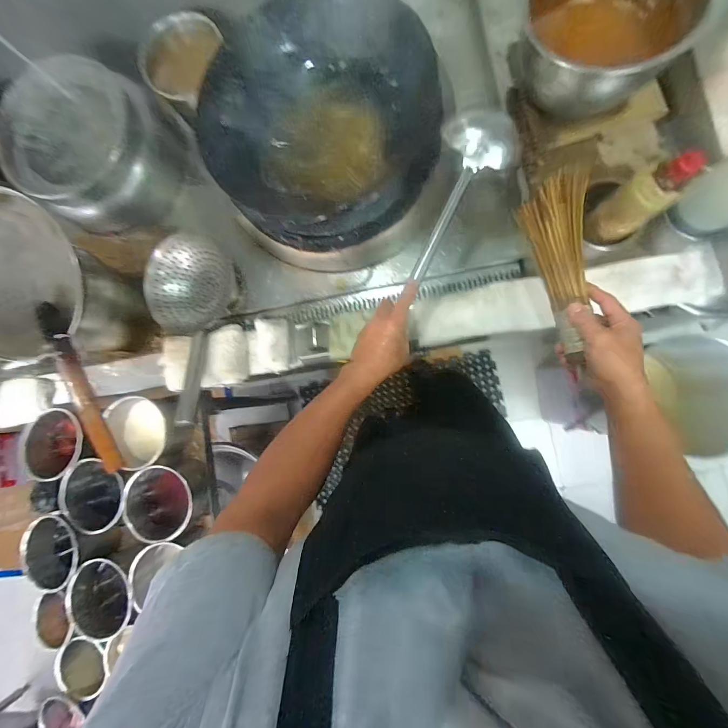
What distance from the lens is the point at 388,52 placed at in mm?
587

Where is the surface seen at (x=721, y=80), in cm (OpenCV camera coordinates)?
(71.2, -56.5, 63.1)

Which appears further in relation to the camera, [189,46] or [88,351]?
[88,351]

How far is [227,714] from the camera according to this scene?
165mm

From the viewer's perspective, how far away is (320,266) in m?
0.722

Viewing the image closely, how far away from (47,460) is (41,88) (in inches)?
32.70

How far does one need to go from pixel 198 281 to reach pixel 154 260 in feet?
0.317

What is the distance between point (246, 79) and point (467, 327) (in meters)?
0.649

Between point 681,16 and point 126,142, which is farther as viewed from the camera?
point 126,142

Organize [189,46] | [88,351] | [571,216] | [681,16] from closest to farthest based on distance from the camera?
[571,216] < [681,16] < [189,46] < [88,351]

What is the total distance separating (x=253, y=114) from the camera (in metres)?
0.622

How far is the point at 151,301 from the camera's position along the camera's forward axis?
749 millimetres

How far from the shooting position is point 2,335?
0.680 meters

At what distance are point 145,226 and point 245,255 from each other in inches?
12.41

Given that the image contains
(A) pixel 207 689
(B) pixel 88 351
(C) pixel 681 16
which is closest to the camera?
(A) pixel 207 689

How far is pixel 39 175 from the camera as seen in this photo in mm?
724

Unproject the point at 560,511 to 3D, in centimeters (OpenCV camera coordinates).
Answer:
(15.1, 11.3, 24.3)

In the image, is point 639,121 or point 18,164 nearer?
point 639,121

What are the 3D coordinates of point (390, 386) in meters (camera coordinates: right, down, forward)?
(0.075, 0.065, 0.892)

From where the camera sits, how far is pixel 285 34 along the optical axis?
605mm

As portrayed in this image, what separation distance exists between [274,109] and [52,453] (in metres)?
0.924

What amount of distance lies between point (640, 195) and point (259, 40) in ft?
2.373

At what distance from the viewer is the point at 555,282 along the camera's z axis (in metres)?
0.458
